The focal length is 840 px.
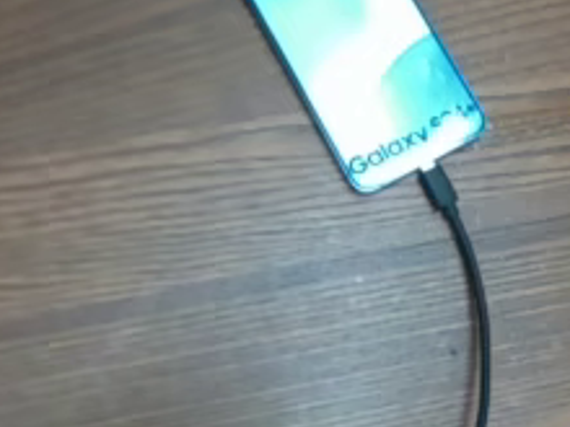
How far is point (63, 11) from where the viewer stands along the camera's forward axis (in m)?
0.41

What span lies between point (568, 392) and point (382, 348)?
90mm

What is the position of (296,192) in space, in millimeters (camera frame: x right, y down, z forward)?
(7, -10, 400)

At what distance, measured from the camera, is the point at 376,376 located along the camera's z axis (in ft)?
1.26

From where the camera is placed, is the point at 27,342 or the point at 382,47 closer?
the point at 27,342

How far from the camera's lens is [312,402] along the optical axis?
0.38 metres

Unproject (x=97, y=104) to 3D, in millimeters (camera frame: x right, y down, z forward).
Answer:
(-87, -51, 405)

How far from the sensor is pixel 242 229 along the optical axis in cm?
39.5

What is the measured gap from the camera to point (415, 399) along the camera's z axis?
38.1 centimetres

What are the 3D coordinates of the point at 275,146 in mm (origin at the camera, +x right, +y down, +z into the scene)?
(-3, -32, 404)

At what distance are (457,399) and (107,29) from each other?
240 millimetres

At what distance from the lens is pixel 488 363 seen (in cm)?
38.0

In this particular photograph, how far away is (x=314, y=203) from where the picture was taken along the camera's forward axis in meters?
0.40

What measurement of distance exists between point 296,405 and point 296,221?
8.3cm

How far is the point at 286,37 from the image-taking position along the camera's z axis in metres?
0.41

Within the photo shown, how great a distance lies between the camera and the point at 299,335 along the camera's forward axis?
0.39m

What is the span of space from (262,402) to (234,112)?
135 millimetres

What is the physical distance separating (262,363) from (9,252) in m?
0.12

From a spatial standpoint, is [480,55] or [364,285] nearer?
[364,285]

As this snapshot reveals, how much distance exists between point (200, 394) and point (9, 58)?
18.1 centimetres
